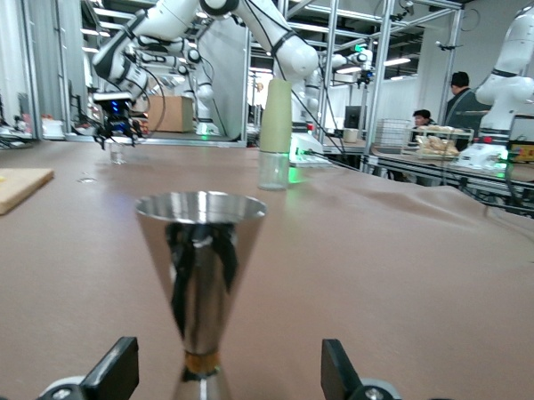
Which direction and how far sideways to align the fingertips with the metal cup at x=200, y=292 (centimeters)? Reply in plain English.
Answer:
Compared with the fingertips, the metal cup at x=200, y=292 sits off to the side by 0.7 centimetres to the left.
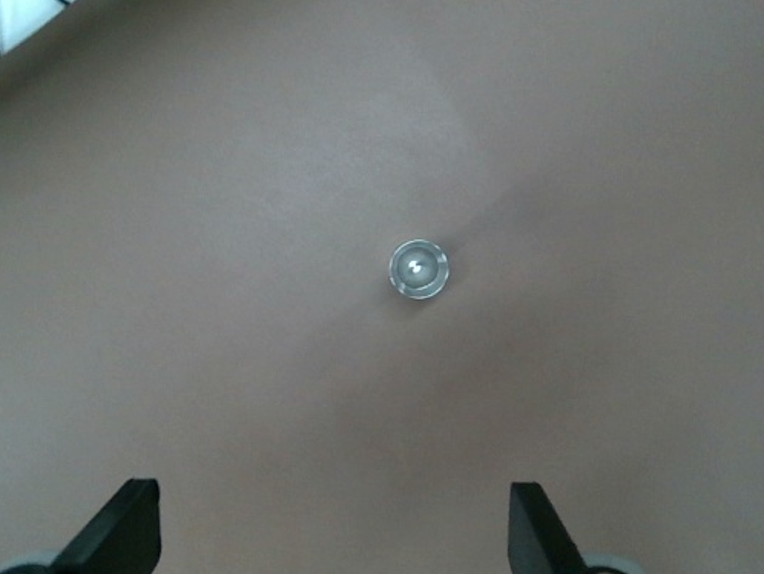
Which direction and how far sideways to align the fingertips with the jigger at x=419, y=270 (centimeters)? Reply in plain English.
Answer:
Compared with the fingertips, the jigger at x=419, y=270 sits off to the side by 5.4 centimetres to the right.
